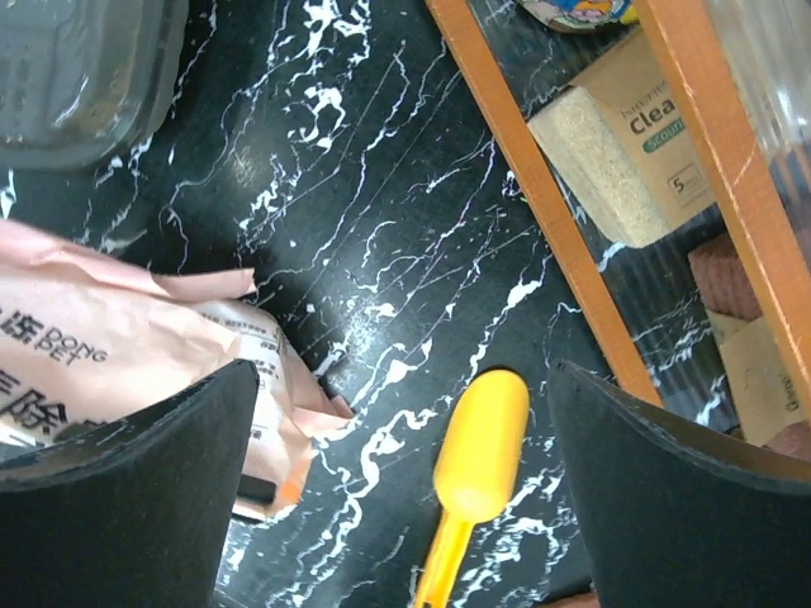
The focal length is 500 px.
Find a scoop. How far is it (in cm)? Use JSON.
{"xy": [479, 456], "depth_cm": 36.0}
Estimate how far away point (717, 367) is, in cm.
37.7
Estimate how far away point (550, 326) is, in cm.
37.2
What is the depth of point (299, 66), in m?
0.33
